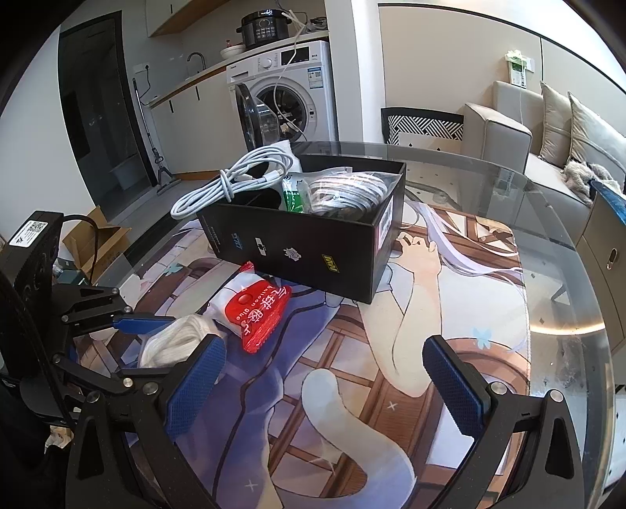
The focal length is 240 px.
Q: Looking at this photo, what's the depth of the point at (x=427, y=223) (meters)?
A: 0.253 meters from the camera.
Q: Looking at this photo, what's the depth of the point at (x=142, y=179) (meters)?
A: 2.022 meters from the camera.
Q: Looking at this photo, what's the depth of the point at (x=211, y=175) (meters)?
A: 1.686 meters from the camera.
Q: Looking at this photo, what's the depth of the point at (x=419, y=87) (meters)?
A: 1.070 meters from the camera.
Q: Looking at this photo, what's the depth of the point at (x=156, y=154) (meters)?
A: 1.607 meters from the camera.
